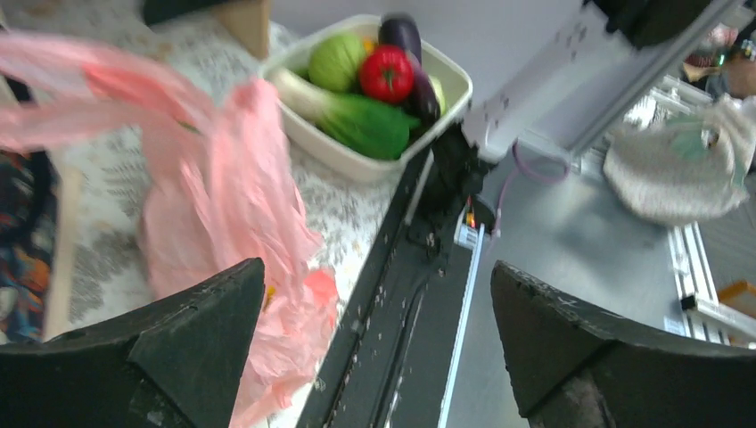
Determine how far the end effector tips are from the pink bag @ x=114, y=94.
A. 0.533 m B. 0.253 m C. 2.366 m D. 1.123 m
B.
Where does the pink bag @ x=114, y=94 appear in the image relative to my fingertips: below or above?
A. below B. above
B.
